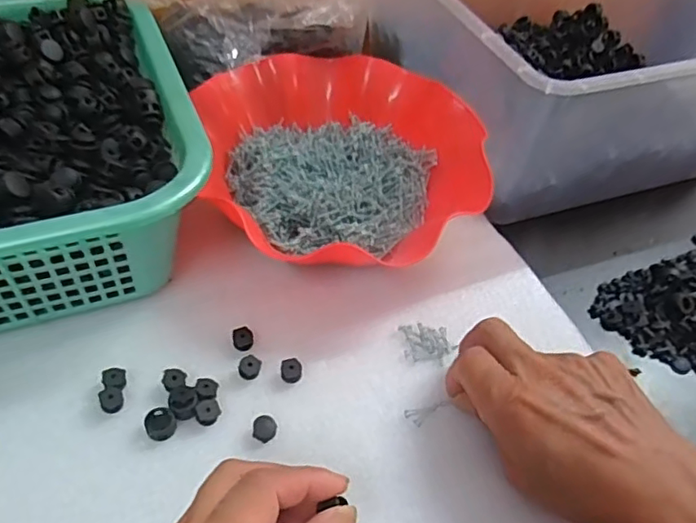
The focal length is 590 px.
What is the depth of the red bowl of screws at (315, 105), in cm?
45.7
